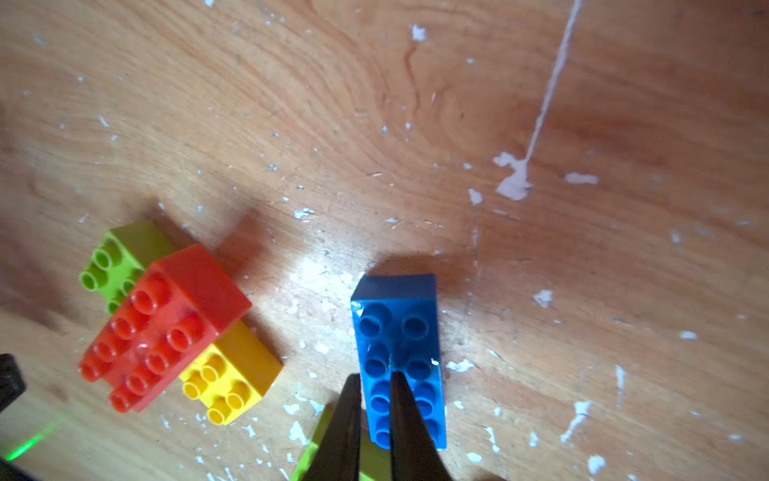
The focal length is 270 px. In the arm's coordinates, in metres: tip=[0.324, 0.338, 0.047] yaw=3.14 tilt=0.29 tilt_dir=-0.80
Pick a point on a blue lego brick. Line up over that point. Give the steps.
Blue lego brick: at (397, 333)
Spot straight below the gripper: (383, 371)
Gap right in the image ≈ 0.005 m
Gap up in the image ≈ 0.016 m
Image right, in the arm's axes = (cos(yaw), sin(yaw)) = (cos(3.14), sin(3.14)) = (-1.000, 0.002)
Image up, in the arm's axes = (-sin(yaw), cos(yaw)) = (-0.002, -1.000)
Move = gap right · image right + gap up · image up = 0.005 · (-1.000, 0.002) + 0.016 · (-0.002, -1.000) = (-0.005, -0.016) m
New position = tip + move = (0.324, 0.338) + (-0.005, -0.016) = (0.319, 0.322) m
Distance to move = √((-0.005)² + (-0.016)²) = 0.017 m
Already lined up (within 0.02 m)? 0.017 < 0.02, so yes
